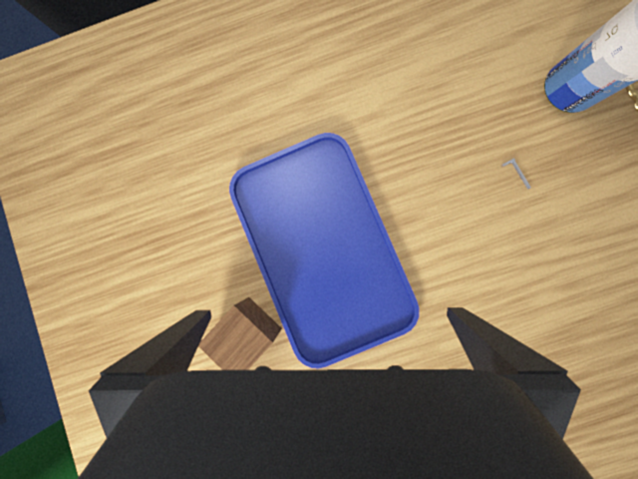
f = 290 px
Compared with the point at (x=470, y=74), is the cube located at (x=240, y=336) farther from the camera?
no

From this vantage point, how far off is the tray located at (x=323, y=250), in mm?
Looks like 289 mm.

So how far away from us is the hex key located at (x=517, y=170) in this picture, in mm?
It's roughly 284 mm from the lens.

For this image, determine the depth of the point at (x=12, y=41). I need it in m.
Approximately 1.189 m.

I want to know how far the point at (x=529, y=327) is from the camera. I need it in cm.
Approximately 28.0 cm.

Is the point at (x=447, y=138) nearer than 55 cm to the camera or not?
yes

